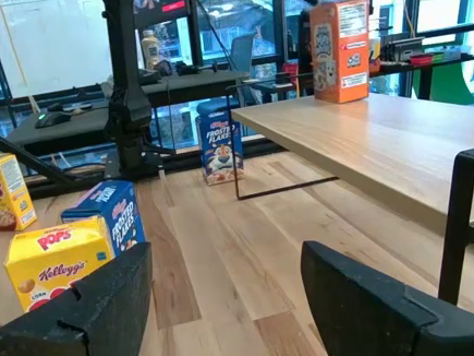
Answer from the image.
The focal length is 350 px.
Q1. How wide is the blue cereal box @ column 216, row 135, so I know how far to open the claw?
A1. 0.073 metres

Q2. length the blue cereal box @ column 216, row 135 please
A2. 0.129 metres

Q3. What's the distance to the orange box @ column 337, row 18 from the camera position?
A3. 0.420 metres

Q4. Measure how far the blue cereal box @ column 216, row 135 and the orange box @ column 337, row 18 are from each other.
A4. 0.278 metres

